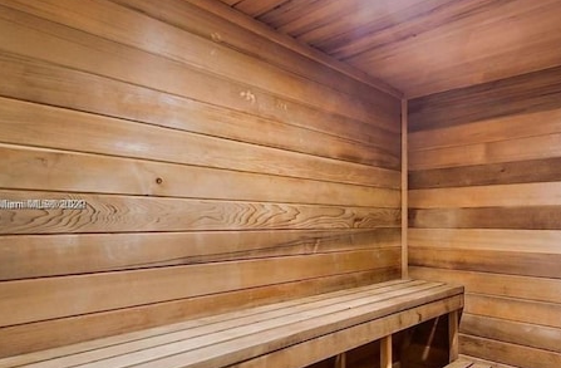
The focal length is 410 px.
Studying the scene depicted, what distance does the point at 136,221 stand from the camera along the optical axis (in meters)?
1.51

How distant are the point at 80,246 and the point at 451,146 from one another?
7.08 feet

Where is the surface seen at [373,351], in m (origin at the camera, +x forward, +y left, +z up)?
(2.46, -0.58, -1.04)

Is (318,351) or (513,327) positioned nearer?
(318,351)

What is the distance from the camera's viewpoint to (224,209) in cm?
176

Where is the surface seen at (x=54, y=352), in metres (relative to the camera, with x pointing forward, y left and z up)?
(1.28, 0.66, -0.50)

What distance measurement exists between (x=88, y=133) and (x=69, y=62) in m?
0.23

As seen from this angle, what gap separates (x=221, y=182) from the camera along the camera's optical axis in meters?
1.76

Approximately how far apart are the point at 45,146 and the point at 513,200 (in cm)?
227

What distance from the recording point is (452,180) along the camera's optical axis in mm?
2562

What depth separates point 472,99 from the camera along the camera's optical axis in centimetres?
250

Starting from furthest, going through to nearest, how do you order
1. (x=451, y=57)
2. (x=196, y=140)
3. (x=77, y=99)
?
(x=451, y=57) > (x=196, y=140) > (x=77, y=99)

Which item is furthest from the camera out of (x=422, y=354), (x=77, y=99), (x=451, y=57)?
(x=422, y=354)

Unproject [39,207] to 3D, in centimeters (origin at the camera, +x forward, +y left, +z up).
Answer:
(132, 71, -8)

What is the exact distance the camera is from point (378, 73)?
8.16 ft

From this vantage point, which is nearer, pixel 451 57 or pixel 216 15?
pixel 216 15

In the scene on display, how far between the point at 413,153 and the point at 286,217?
123cm

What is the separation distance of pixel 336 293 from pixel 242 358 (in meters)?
0.97

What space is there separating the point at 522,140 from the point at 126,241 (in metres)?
2.13

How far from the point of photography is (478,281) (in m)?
2.39

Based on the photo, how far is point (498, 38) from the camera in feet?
6.28

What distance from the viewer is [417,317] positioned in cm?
206

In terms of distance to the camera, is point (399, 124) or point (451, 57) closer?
point (451, 57)
